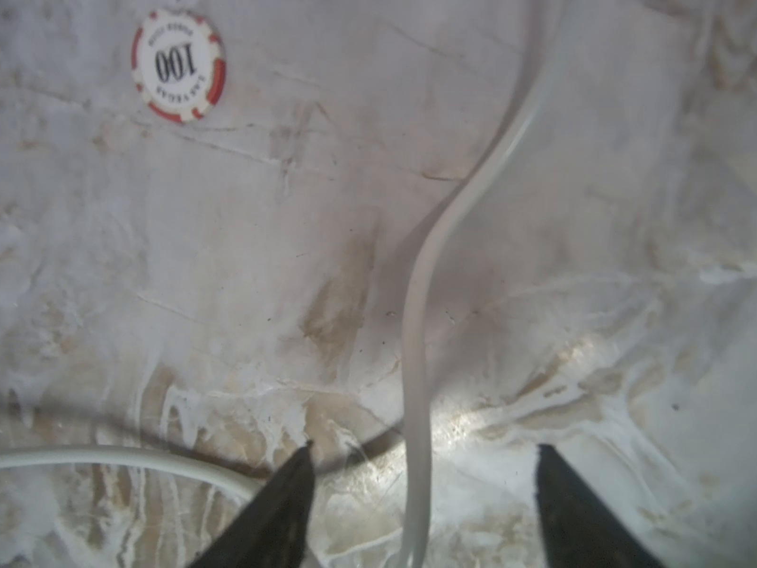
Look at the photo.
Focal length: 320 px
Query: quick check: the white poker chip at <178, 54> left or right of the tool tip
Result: left
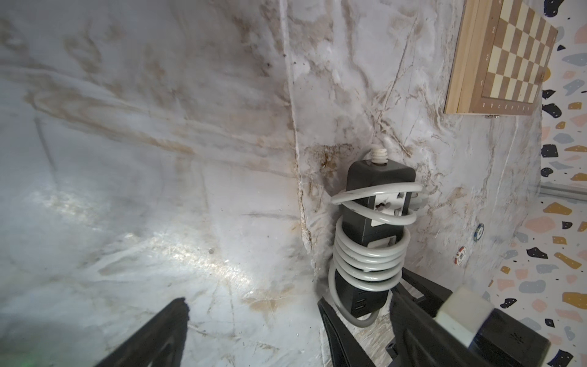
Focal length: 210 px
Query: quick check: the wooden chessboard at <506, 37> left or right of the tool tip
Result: right
